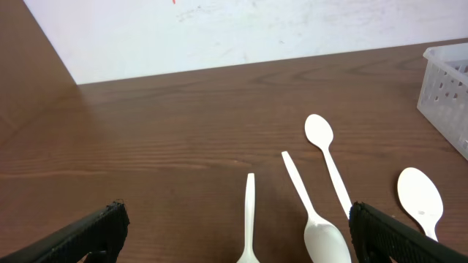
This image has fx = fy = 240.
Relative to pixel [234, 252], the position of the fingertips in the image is higher.
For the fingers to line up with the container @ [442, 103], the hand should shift 27 centimetres right.
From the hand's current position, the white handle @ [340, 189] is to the right.
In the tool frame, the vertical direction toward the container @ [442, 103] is down.
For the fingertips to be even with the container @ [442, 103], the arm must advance 22 centimetres.
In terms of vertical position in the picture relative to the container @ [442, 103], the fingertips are further down.
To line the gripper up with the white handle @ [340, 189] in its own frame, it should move 12 centimetres right and 11 centimetres down.
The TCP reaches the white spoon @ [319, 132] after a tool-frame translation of 12 centimetres right, 8 centimetres down and 24 centimetres forward.
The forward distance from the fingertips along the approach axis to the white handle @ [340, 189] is 15 centimetres.
